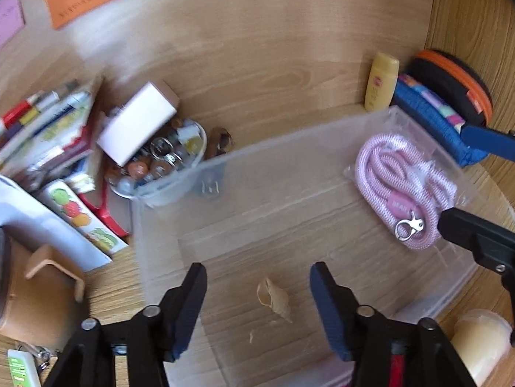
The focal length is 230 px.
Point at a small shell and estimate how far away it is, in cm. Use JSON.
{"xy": [273, 297], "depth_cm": 16.4}
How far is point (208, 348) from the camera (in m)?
0.152
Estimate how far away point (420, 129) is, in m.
0.165
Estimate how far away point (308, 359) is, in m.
0.143
